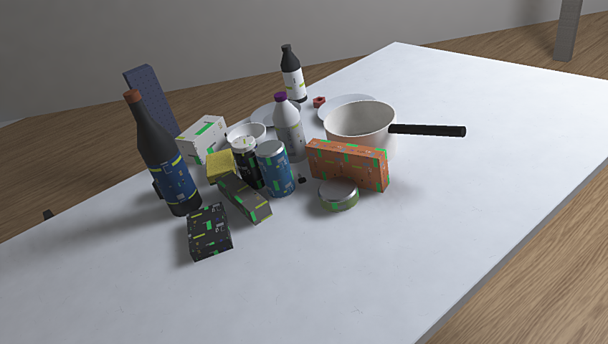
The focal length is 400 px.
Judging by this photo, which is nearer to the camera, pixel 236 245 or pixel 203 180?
pixel 236 245

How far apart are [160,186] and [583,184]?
0.866 metres

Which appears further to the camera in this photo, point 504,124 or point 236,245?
point 504,124

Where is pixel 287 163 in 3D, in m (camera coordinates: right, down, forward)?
(-0.035, -0.018, 0.871)

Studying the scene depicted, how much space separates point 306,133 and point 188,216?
41.1 centimetres

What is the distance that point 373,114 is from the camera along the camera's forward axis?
3.310 feet

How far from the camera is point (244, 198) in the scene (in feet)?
2.842

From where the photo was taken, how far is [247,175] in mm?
917

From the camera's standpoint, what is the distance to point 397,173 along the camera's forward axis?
0.889 meters

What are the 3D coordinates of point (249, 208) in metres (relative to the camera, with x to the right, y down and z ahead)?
(-0.115, 0.076, 0.835)

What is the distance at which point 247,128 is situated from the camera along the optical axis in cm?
115.0

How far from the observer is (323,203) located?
0.830 meters

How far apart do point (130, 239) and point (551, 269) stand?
5.295 feet

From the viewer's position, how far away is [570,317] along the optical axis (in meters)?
1.462

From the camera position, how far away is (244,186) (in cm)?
90.1

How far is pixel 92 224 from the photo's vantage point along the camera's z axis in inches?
38.28

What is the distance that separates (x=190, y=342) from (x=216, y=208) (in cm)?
30.2

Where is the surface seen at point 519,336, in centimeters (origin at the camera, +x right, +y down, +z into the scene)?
(78.4, 59.9, 144.5)

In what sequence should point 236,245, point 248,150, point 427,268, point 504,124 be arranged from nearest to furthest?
point 427,268 → point 236,245 → point 248,150 → point 504,124

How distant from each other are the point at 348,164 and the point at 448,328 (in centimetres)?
102.3

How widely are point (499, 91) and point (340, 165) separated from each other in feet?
1.787

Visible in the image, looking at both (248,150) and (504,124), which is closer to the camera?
(248,150)

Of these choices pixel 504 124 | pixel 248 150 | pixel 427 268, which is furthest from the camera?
pixel 504 124
